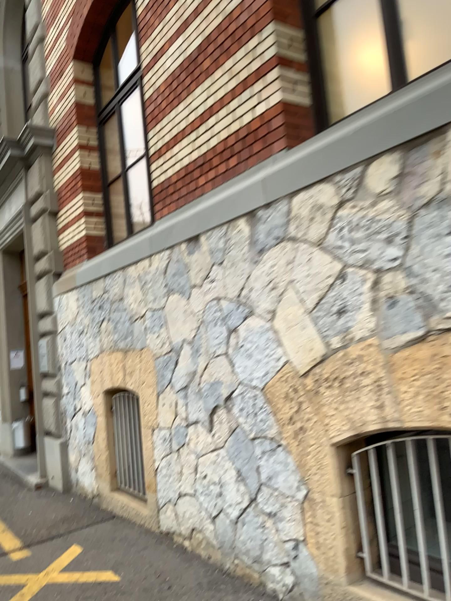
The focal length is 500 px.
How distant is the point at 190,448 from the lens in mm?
3723

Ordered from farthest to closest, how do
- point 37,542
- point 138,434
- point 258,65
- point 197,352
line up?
point 138,434
point 37,542
point 197,352
point 258,65

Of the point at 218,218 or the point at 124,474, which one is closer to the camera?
the point at 218,218

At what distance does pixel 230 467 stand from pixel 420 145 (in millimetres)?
2274

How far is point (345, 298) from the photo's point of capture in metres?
2.42

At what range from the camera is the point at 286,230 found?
2.75 meters

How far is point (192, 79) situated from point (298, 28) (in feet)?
3.47

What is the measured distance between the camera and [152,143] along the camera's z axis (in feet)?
14.3

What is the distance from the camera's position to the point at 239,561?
3.22 m

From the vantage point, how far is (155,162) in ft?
14.2

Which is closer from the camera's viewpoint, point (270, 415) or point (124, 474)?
point (270, 415)

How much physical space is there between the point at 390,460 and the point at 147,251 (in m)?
2.59

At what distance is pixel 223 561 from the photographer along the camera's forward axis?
3371 mm

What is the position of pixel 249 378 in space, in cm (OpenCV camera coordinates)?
(15, 52, 306)

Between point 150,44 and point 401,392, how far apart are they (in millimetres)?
3746

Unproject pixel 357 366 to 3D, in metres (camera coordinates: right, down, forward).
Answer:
(0.63, 0.34, 2.37)

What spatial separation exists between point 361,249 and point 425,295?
1.28ft

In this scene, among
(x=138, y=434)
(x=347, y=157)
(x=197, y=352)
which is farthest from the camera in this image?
(x=138, y=434)

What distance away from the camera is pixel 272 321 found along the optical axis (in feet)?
9.37

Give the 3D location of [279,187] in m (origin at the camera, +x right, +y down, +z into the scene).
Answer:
(0.31, -0.59, 2.79)

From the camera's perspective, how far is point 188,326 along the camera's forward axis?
145 inches

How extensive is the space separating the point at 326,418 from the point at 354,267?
0.78m

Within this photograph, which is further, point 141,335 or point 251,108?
point 141,335
